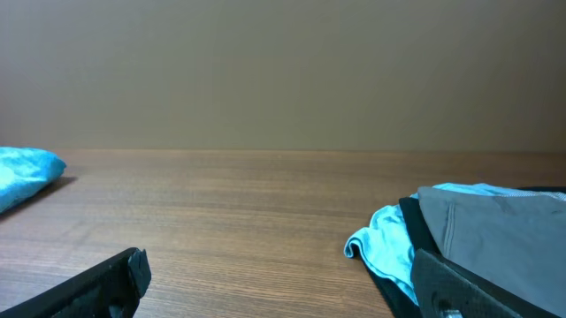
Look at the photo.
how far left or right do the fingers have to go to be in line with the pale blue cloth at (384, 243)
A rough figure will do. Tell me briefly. Should be 12 centimeters right.
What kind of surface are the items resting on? They are resting on a brown tabletop with a wood-grain look.
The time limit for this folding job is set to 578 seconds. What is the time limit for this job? 578 seconds
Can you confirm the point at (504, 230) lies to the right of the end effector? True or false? true
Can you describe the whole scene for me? A brown wood-grain table stands against a plain wall, with most of its middle left empty. Grey, black and light blue fabric is piled at the right, and a light blue item sits at the left edge. Dark gripper fingers poke in at the bottom corners.
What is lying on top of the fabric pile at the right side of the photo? A piece of grey fabric lies on top of the black and light blue fabric there.
